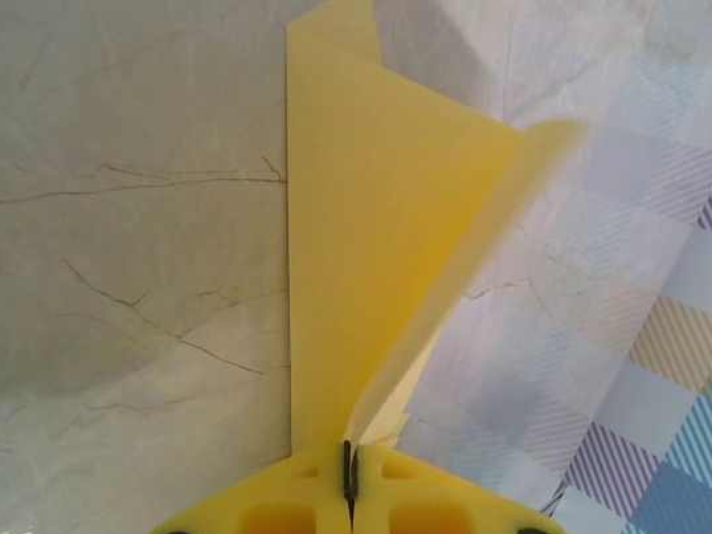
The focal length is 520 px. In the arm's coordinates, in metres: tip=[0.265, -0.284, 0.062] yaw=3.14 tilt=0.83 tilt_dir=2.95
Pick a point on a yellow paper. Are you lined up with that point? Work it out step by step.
Yellow paper: pixel (409, 182)
Going straight down, the gripper lands at: (206, 360)
Gap right in the image ≈ 0.055 m
Gap up in the image ≈ 0.029 m
Image right, in the arm's axes = (cos(yaw), sin(yaw)) = (cos(3.14), sin(3.14)) = (-1.000, 0.002)
Image up, in the arm's axes = (-sin(yaw), cos(yaw)) = (-0.002, -1.000)
Move = gap right × image right + gap up × image up = 0.055 × (-1.000, 0.002) + 0.029 × (-0.002, -1.000) = (-0.055, -0.029) m
Target = tip + move = (0.265, -0.284) + (-0.055, -0.029) = (0.210, -0.313) m
Length of the move = √((-0.055)² + (-0.029)²) = 0.062 m
Lined up (within 0.02 m)? 0.062 ≥ 0.02, so no
